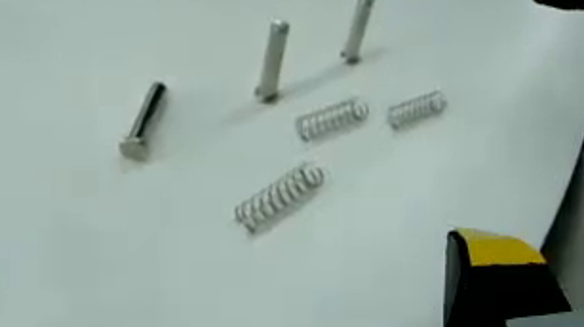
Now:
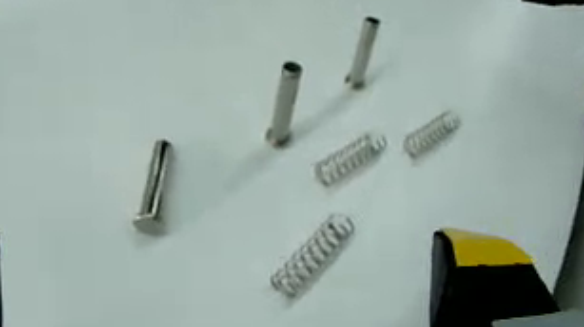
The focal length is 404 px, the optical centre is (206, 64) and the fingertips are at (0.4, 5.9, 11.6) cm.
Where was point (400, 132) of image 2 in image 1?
[385, 103]
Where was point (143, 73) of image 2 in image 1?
[153, 30]
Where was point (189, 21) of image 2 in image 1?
out of view
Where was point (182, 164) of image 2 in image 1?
[175, 105]
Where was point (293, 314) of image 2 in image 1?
[254, 248]
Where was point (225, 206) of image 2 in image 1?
[208, 145]
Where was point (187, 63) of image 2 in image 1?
[195, 27]
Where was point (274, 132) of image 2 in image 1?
[263, 88]
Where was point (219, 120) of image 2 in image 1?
[215, 75]
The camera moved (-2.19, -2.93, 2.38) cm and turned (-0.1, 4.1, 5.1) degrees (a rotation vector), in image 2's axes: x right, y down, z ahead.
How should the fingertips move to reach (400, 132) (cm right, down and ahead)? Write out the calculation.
In image 1: (385, 103)
Lens distortion: too large to triangulate
Depth: about 25.8 cm
Right of the camera: about 13.6 cm
Down from the camera: about 4.8 cm
Offset = (right, down, depth) - fingertips = (13.6, 4.8, 25.8) - (0.4, 5.9, 11.6) = (13.2, -1.1, 14.2) cm
Would the fingertips close on that exact spot? no
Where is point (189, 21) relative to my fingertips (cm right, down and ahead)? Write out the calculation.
In image 1: out of view, so can't triangulate
Depth: about 36.5 cm
Right of the camera = (x - centre x) * depth / focal length = (189 - 206) * 36.5 / 404 = -1.5 cm
Down from the camera = (y - centre y) * depth / focal length = (21 - 64) * 36.5 / 404 = -3.9 cm
Offset = (right, down, depth) - fingertips = (-1.5, -3.9, 36.5) - (0.4, 5.9, 11.6) = (-1.9, -9.8, 24.9) cm
Would the fingertips close on that exact spot? no
